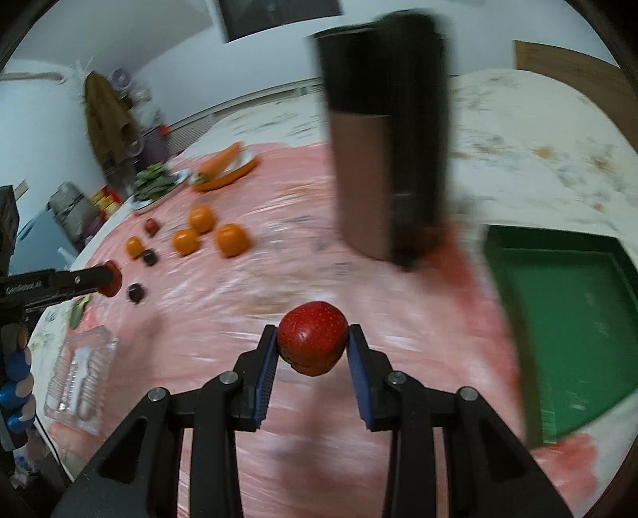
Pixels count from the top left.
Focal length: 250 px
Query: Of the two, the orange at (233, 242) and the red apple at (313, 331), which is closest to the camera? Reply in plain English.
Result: The red apple.
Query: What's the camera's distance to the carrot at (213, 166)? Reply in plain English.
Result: Roughly 467 mm from the viewpoint.
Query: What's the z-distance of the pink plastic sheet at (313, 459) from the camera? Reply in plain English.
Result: About 118 mm from the camera.
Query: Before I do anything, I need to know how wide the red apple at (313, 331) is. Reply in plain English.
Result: roughly 31 mm
